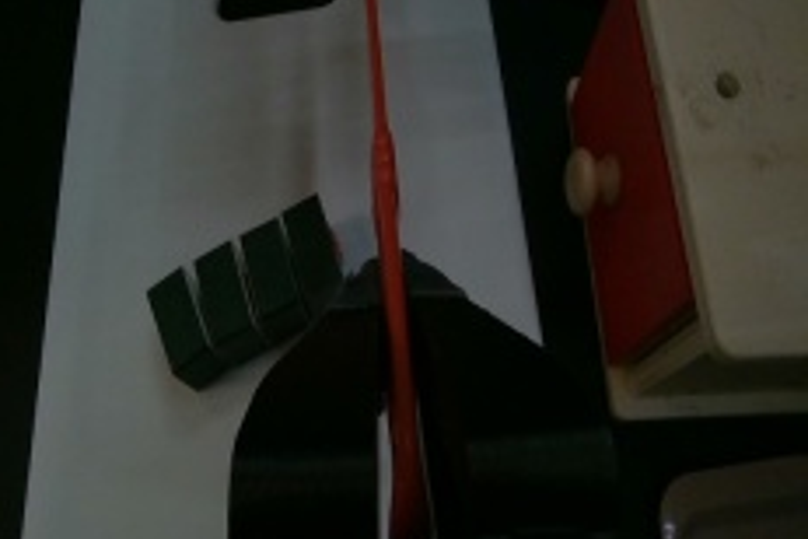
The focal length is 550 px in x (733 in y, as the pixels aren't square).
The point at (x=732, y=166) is 10cm above the table.
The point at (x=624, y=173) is 6cm above the table.
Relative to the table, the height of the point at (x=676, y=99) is 10cm.
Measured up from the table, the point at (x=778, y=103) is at 10cm.
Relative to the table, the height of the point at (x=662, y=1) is 10cm.
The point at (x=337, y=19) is 0cm above the table.
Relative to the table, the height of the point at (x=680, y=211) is 10cm.
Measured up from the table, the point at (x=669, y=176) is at 9cm.
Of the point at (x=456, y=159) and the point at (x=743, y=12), the point at (x=743, y=12) is higher.
